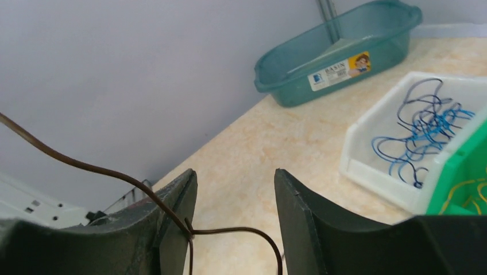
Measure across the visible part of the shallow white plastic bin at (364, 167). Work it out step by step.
Physical span ≈ 18.5 cm
Edges: (373, 191), (449, 75)
Span in pixels = √((449 − 373)² + (191 − 75)²) = 139 px
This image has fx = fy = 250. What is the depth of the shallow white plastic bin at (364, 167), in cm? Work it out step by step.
Distance from the camera = focal length × physical span / span in pixels = 250 × 18.5 / 139 = 33.3 cm
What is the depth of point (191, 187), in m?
0.13
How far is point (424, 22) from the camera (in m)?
0.57
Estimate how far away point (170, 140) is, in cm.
69.0
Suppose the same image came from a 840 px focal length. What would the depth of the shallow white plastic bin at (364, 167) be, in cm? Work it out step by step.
Distance from the camera = focal length × physical span / span in pixels = 840 × 18.5 / 139 = 111.8 cm
